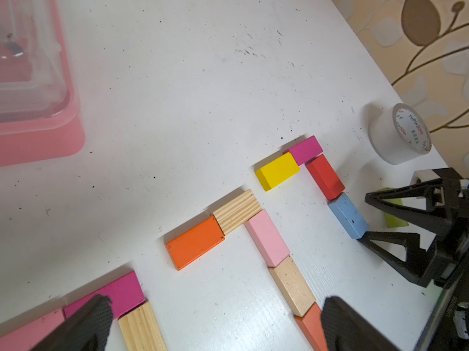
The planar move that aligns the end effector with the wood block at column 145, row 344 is sixty-four millimetres left and one hundred twenty millimetres down.
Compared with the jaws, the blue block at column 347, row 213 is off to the right.
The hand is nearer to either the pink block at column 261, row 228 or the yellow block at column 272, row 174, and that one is the pink block.
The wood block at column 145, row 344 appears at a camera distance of one hundred ninety-five millimetres.
